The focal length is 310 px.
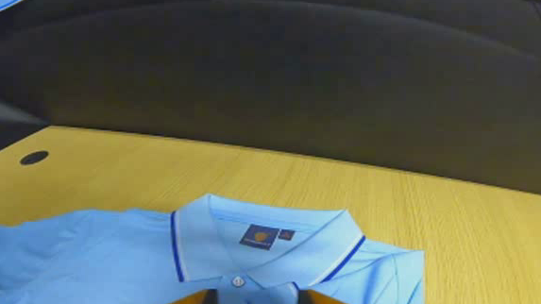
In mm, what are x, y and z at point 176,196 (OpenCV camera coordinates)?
(-112, 59, 341)

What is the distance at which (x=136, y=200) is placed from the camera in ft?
1.087

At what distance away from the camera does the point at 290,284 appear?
21.8cm

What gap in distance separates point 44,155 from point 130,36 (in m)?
0.305

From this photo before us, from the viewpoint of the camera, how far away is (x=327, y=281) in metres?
0.225

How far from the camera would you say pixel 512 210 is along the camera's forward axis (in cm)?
32.0

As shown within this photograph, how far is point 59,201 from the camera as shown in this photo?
0.322 metres

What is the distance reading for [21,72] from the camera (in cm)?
37.9

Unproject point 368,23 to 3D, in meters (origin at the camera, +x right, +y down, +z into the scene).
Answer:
(0.096, -0.144, 0.259)

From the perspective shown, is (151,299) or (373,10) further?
(373,10)

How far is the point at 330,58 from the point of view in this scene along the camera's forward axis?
0.300m

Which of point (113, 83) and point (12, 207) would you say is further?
point (113, 83)

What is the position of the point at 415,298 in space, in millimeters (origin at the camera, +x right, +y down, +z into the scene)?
(126, 137, 205)

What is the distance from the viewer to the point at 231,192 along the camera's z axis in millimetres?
353

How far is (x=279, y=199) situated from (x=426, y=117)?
0.207m

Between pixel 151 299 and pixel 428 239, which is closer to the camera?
pixel 151 299

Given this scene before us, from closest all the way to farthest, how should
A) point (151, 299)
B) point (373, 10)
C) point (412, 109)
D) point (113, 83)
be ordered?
1. point (151, 299)
2. point (373, 10)
3. point (412, 109)
4. point (113, 83)

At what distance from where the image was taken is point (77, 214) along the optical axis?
0.284 metres

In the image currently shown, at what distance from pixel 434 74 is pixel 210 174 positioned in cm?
30.6

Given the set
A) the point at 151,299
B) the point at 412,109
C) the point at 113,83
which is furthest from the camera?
the point at 113,83

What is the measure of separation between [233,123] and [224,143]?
0.169 ft

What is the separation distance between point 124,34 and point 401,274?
43.4 centimetres

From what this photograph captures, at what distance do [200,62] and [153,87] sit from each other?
0.094m
